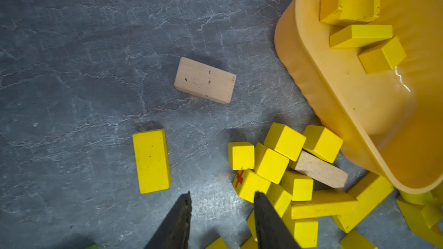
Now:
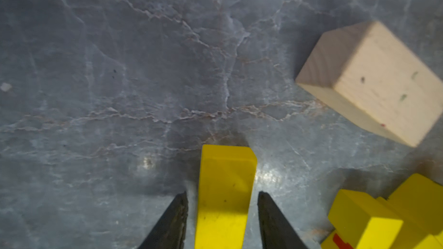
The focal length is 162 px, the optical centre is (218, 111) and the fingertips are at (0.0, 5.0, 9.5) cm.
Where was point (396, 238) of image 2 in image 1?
[255, 158]
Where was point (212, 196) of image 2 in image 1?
[142, 155]
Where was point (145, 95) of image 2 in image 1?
[102, 113]
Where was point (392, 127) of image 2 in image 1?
[211, 95]
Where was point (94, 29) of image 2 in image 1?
[75, 89]
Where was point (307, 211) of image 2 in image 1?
[213, 161]
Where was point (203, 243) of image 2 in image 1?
[144, 186]
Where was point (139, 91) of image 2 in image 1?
[99, 112]
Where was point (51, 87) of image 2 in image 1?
[56, 120]
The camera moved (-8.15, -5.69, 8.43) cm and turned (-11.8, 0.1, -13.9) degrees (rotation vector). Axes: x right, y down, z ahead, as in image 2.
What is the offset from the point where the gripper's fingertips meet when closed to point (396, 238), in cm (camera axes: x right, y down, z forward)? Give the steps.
In image 1: (255, 158)
Lens distortion: small
With the camera's turn undone = (255, 158) rotated by (11.8, -0.1, 13.9) degrees = (245, 131)
Shift in x = 245 − 396 = -151 px
Pixels from centre = 245 − 218 = 27 px
Depth = (focal length × move right − pixels from centre × move ahead) / shift = (162 × (-8.15) − 27 × 8.43) / (-151) = (-1320.3 − 227.61) / (-151) = -1547.91 / (-151) = 10.3 cm
Right of the camera ≈ 11.3 cm
Down from the camera ≈ 7.6 cm
Offset = (right, down, depth) − fingertips = (11.3, 7.6, 10.3) − (0.0, 5.0, 9.5) = (11.3, 2.6, 0.8) cm
Between the fingers? no
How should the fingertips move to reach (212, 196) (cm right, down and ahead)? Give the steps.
In image 1: (142, 155)
Lens distortion: small
With the camera's turn undone = (142, 155) rotated by (11.8, -0.1, 13.9) degrees = (139, 102)
Shift in y = 102 − 196 = -94 px
Pixels from centre = 102 − 111 = -9 px
Depth = (focal length × move down − pixels from centre × move ahead) / shift = (162 × (-5.69) − (-9) × 8.43) / (-94) = (-921.78 − (-75.87)) / (-94) = -845.91 / (-94) = 9.0 cm
Right of the camera ≈ -0.4 cm
Down from the camera ≈ 4.4 cm
Offset = (right, down, depth) − fingertips = (-0.4, 4.4, 9.0) − (0.0, 5.0, 9.5) = (-0.4, -0.6, -0.5) cm
Between the fingers? yes
